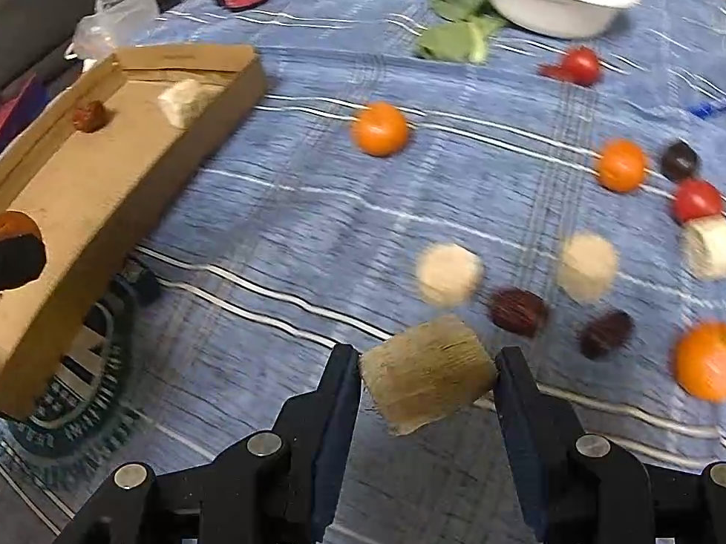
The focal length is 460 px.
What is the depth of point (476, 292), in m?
0.213
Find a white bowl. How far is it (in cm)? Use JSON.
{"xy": [539, 10], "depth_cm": 33.1}
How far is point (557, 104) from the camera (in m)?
0.297
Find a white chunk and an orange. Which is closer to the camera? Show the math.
White chunk: at (588, 260), depth ≈ 19.7 cm
Orange: at (712, 361), depth ≈ 15.6 cm
Depths: 15.6 < 19.7
Closer to the camera: orange
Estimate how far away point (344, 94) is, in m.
0.319
